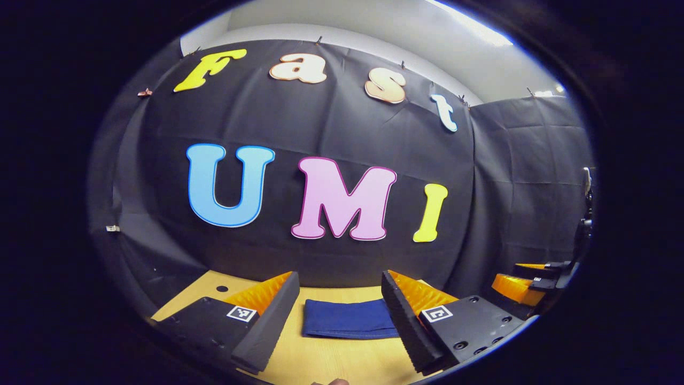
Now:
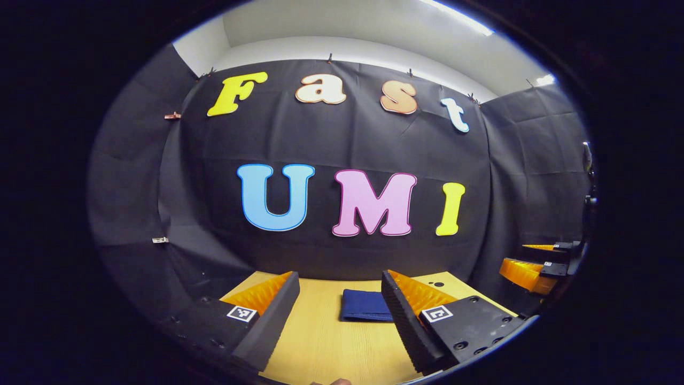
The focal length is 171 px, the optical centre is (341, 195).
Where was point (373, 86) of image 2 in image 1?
[359, 71]
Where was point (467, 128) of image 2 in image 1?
[455, 128]
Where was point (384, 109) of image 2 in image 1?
[368, 95]
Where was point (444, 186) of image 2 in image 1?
[426, 187]
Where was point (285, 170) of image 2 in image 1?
[240, 152]
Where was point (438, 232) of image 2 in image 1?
[415, 238]
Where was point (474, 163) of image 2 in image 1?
[459, 165]
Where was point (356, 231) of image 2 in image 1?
[320, 232]
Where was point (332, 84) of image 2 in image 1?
[313, 64]
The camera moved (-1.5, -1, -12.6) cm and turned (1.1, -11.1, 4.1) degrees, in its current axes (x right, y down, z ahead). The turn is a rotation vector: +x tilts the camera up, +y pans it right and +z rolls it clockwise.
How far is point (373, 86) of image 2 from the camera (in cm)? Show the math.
Match in image 1: (359, 71)
Lens distortion: too large to triangulate
Depth ≈ 68.7 cm
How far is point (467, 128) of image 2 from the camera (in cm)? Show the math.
Match in image 1: (455, 128)
Lens distortion: too large to triangulate
Depth ≈ 70.1 cm
